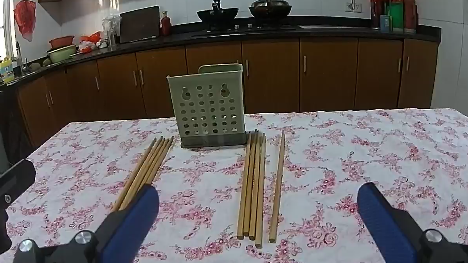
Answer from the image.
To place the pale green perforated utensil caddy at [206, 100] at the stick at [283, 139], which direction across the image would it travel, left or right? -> right
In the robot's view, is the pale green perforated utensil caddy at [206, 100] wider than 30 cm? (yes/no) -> no
